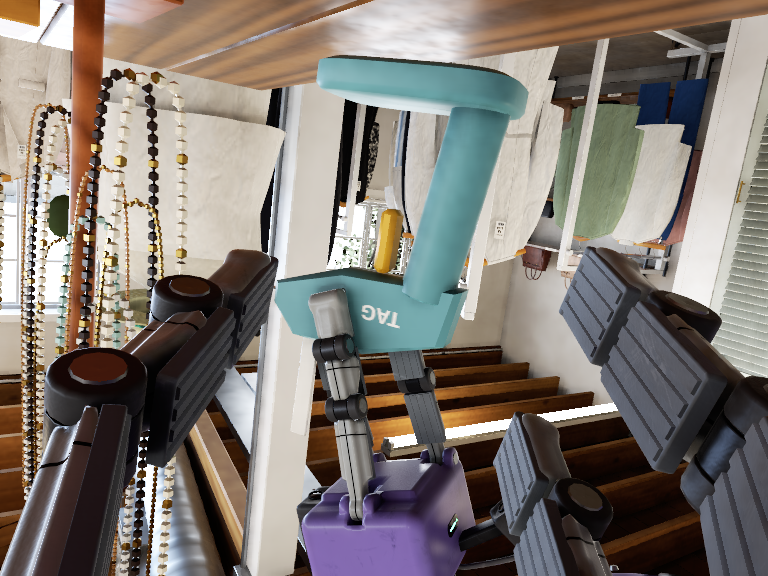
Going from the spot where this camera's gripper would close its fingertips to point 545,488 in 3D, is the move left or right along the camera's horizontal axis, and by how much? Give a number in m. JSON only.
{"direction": "right", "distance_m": 0.036}

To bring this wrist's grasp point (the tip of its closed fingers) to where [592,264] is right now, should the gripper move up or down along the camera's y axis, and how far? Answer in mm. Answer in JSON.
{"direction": "up", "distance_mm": 23}

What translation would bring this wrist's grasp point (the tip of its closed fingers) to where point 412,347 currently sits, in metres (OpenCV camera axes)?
(0.012, 0.017, 0.182)

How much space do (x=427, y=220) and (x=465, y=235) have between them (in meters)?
0.023

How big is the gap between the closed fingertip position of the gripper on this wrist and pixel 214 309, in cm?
4.9

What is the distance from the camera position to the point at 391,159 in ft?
10.970

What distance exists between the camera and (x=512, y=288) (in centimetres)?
606.5

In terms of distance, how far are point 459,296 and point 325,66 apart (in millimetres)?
146

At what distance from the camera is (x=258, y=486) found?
170.3 cm

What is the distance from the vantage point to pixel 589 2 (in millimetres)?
418

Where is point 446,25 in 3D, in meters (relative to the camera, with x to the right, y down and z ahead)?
(0.058, -0.242, 0.521)

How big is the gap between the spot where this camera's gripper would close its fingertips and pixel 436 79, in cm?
18.1

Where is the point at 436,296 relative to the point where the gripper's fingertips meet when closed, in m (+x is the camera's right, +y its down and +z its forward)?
(0.024, -0.013, 0.171)

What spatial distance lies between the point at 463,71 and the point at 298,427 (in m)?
0.245

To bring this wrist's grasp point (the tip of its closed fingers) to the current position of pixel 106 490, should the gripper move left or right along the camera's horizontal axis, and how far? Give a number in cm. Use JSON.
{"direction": "left", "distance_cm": 4.0}

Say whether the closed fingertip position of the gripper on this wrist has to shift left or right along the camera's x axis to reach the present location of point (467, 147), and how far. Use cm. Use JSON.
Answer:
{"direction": "right", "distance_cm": 3.9}

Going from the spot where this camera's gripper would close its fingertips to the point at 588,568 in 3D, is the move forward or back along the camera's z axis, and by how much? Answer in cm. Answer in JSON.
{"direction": "back", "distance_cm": 2.7}

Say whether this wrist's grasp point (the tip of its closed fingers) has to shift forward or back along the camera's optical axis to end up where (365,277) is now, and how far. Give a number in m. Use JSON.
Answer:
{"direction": "forward", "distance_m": 0.191}

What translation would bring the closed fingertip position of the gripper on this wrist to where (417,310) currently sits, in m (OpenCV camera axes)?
(0.014, -0.004, 0.178)

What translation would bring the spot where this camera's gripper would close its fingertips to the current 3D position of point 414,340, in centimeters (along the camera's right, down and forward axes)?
(1.3, 1.3, 18.1)
